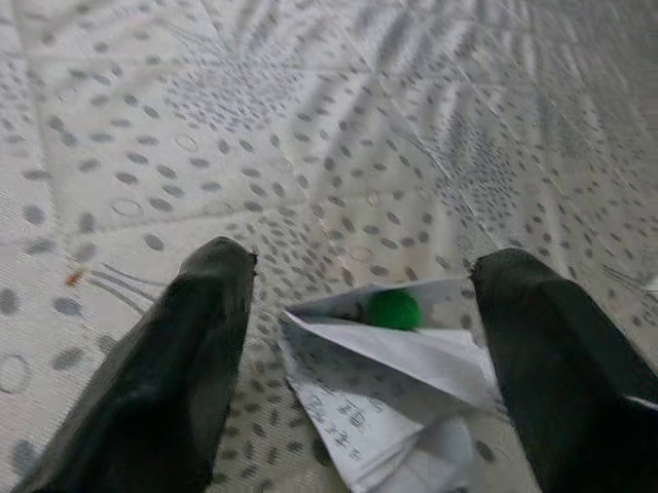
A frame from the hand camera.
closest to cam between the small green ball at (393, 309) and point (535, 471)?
point (535, 471)

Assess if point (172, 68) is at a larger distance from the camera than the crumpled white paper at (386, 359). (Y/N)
Y

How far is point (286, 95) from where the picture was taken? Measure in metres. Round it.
approximately 0.23 metres

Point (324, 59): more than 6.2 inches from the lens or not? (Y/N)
Y

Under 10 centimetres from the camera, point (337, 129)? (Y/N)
N

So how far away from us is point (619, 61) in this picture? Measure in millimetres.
approximately 547 millimetres

